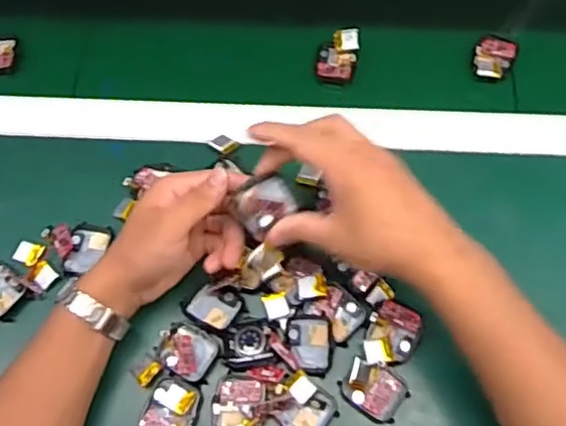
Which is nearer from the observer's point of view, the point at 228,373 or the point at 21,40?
the point at 228,373

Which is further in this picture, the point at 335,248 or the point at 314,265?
the point at 314,265

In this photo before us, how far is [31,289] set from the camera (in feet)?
1.60

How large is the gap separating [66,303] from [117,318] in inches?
1.44

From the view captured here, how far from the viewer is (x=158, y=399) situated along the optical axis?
45.0cm

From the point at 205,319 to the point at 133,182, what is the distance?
13.5 cm

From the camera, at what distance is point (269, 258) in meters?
0.43

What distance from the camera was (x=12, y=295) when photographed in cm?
49.6

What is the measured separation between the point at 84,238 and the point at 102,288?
0.09m

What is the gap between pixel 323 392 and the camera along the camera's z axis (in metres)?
0.46

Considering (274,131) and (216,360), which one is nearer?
(274,131)

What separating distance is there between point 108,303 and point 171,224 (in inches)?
2.90

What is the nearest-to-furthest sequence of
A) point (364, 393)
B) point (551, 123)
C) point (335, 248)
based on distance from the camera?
point (335, 248), point (364, 393), point (551, 123)

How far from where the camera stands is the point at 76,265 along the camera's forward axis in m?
0.50

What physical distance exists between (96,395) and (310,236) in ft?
0.66

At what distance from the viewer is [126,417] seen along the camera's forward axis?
0.45 m

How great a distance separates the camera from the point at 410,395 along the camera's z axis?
1.480ft

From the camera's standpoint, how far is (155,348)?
0.47 meters

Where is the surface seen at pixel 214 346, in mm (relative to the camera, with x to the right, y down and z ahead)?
(-53, 104, 472)

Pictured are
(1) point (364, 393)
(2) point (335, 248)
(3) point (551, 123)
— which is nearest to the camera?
(2) point (335, 248)

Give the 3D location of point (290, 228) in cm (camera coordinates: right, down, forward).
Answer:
(0.5, 1.0, 41.6)

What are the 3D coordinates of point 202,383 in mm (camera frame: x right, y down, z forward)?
(-61, 130, 464)

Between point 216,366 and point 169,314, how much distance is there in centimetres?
5.4
